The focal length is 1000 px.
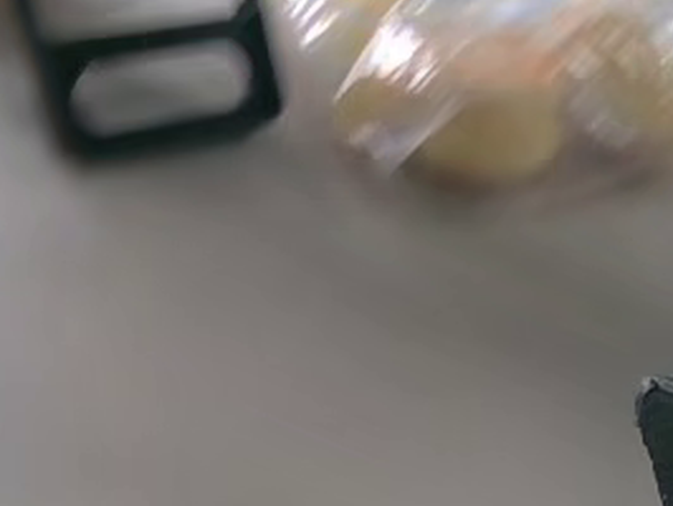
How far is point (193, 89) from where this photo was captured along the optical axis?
0.33 metres

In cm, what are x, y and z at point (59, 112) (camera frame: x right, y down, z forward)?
(-8.0, -4.0, 28.7)

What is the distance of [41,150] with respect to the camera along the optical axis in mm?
292

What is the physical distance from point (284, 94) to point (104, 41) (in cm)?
6.0

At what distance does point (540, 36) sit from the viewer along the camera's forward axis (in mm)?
338

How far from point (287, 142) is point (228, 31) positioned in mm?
39

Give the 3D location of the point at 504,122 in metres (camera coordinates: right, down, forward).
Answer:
(0.050, -0.038, 0.315)

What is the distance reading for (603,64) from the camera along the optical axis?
1.114ft

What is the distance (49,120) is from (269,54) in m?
0.07

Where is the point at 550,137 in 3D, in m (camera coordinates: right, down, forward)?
(0.066, -0.035, 0.329)

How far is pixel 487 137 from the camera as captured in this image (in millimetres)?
316

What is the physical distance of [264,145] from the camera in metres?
0.32

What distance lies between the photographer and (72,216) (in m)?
0.27

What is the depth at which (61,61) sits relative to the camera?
0.29m

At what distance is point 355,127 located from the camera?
33.4 cm
